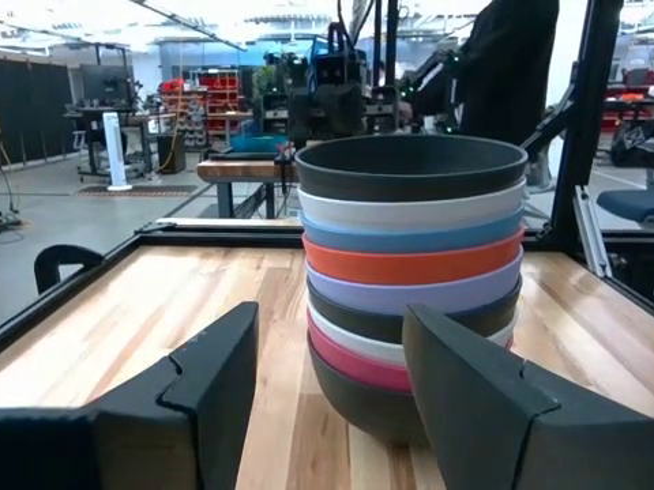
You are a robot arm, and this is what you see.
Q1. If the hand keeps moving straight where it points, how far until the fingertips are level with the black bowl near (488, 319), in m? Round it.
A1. Around 0.13 m forward.

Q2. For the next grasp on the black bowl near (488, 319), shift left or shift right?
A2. The answer is right.

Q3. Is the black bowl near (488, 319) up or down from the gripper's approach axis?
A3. Move down.

